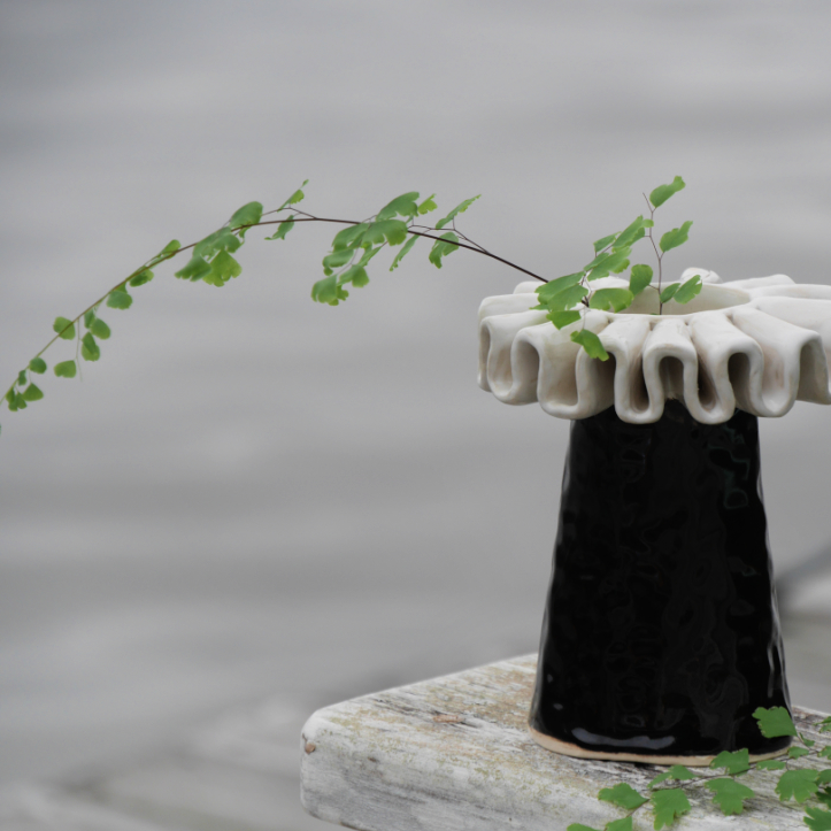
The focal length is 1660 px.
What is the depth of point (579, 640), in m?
0.56
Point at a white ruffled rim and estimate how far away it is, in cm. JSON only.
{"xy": [672, 352], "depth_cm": 51.4}
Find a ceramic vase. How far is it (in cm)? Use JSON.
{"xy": [667, 508], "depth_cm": 55.2}
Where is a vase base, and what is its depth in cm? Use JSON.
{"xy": [633, 756], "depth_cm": 56.0}
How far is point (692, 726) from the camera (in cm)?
55.7
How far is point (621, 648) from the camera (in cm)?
55.7
